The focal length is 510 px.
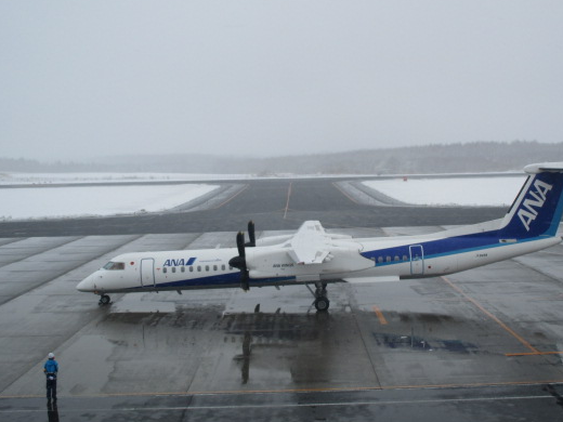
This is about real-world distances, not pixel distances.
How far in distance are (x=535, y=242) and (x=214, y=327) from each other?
15.3 meters

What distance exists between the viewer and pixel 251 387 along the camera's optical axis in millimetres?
16326

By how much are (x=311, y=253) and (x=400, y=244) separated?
18.0 feet

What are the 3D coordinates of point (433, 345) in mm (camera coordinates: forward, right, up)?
(19184, 5734, -5082)

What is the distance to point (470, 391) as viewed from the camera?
1548cm

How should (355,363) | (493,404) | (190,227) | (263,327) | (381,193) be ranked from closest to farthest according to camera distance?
(493,404), (355,363), (263,327), (190,227), (381,193)

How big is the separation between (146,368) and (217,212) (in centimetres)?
4294

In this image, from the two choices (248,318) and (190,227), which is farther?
(190,227)

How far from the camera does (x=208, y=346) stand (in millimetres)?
19942

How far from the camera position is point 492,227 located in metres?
24.1

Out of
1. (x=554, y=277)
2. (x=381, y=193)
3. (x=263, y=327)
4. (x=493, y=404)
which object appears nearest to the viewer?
(x=493, y=404)

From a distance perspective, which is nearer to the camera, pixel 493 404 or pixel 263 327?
pixel 493 404

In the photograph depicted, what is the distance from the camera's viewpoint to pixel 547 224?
23.6m

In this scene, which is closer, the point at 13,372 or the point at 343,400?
the point at 343,400

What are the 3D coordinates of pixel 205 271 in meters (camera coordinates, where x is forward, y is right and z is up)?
(24.53, -3.66, -2.89)

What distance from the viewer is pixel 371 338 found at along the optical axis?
20.2 m

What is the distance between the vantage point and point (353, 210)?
5905 cm

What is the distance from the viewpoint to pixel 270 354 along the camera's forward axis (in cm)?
1895

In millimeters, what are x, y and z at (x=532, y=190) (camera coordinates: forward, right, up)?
(23469, 11664, 926)

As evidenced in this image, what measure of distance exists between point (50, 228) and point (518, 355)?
4676cm

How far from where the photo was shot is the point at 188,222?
53.4 meters

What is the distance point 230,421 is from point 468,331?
10898mm

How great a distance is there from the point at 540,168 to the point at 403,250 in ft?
23.2
